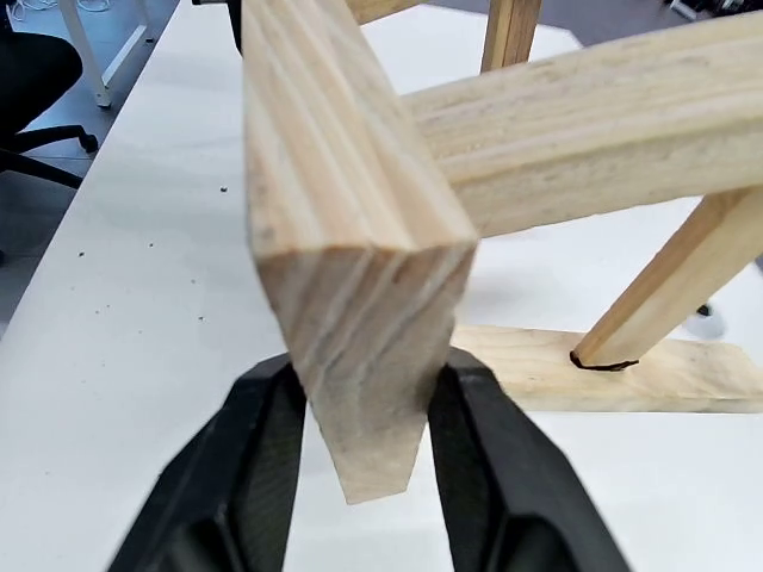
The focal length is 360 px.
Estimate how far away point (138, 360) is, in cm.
20.8
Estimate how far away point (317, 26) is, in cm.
7.8
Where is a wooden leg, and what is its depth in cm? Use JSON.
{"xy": [513, 20], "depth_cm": 20.2}
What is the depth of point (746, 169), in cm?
7.9
